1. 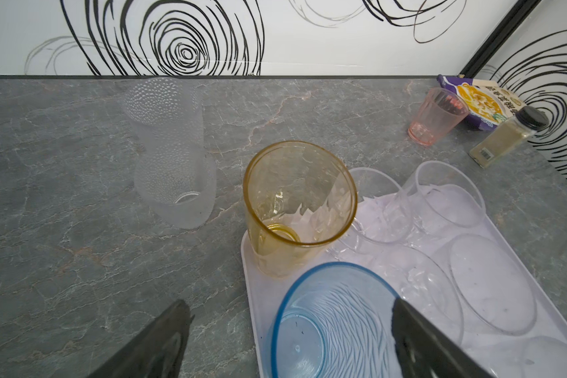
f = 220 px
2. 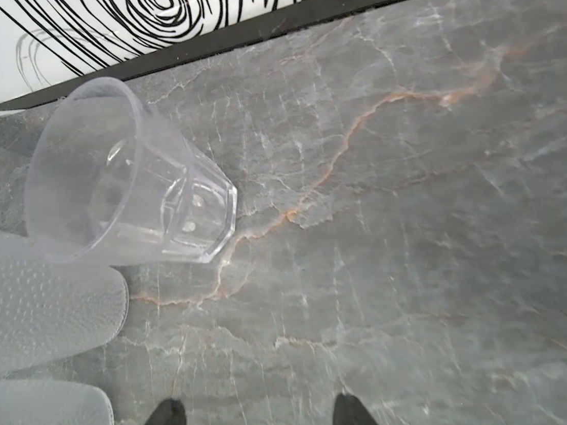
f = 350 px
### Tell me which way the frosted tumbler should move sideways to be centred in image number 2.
right

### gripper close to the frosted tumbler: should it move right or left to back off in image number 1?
left

